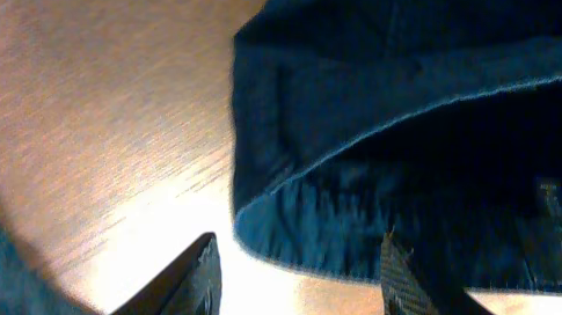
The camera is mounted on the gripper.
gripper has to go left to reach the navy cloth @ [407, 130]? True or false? false
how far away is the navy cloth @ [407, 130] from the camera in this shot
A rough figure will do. approximately 21 centimeters
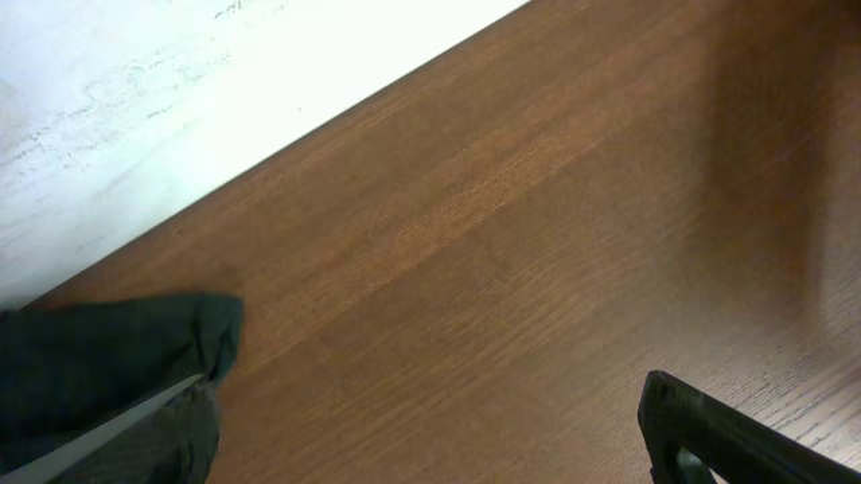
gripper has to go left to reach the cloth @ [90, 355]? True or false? true
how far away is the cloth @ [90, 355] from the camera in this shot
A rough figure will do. approximately 32 centimeters
